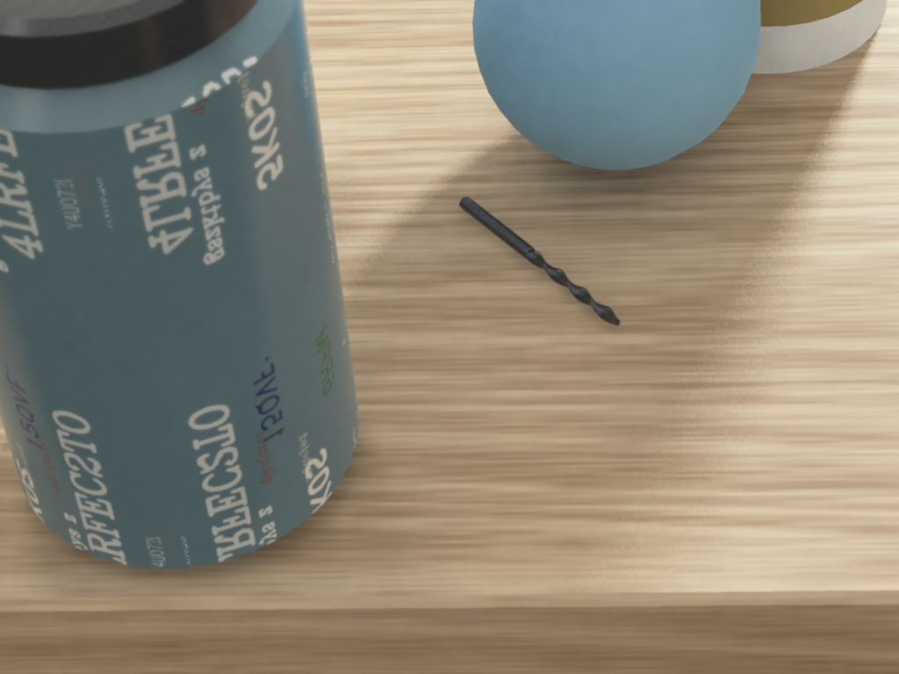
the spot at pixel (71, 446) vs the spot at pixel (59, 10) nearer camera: the spot at pixel (59, 10)
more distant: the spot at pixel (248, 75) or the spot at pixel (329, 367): the spot at pixel (329, 367)
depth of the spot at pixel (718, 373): 49.3 cm
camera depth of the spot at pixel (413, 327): 50.8 cm
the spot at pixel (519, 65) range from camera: 50.3 cm
